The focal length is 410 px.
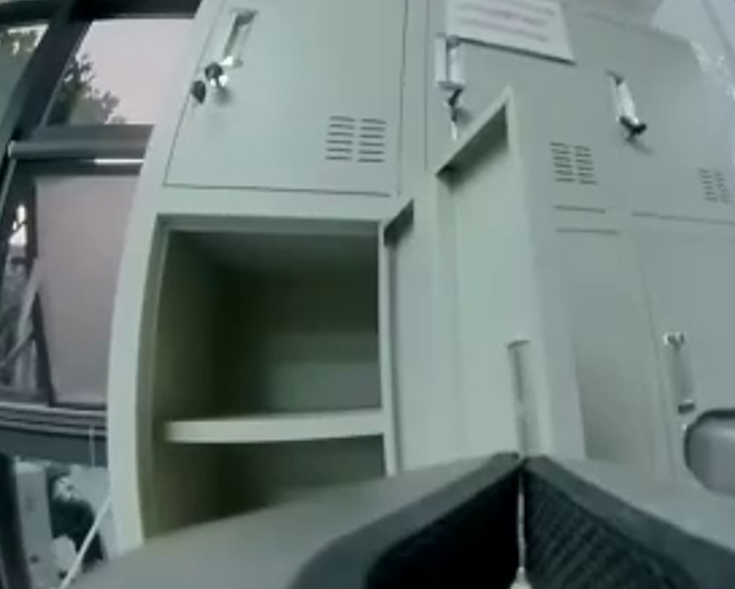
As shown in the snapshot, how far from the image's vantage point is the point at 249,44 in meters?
0.500

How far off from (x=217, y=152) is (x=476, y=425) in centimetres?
39.7

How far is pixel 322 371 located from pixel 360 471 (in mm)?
203

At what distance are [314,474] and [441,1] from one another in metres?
0.844

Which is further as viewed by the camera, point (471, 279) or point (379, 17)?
point (379, 17)

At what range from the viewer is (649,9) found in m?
1.188

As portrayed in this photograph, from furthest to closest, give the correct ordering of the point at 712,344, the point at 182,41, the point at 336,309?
the point at 182,41 > the point at 336,309 > the point at 712,344

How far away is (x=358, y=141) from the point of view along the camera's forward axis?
18.66 inches

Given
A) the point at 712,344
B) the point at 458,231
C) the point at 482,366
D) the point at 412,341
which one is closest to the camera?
the point at 482,366

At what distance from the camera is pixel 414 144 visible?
47.6 cm

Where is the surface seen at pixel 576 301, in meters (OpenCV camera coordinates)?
(0.242, 0.012, 0.438)

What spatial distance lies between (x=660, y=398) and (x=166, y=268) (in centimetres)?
59.7

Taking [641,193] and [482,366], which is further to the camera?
[641,193]

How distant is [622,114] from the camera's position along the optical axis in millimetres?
508

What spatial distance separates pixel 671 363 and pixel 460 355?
0.349 metres

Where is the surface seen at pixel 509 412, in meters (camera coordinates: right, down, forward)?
(0.077, 0.069, 0.220)

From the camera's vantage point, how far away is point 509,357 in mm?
222

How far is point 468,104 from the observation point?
494 mm

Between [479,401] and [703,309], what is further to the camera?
[703,309]

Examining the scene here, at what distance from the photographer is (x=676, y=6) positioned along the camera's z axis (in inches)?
48.98

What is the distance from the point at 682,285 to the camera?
1.468 ft

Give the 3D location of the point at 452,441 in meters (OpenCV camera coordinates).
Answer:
(0.054, 0.102, 0.274)

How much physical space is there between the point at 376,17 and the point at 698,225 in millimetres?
580
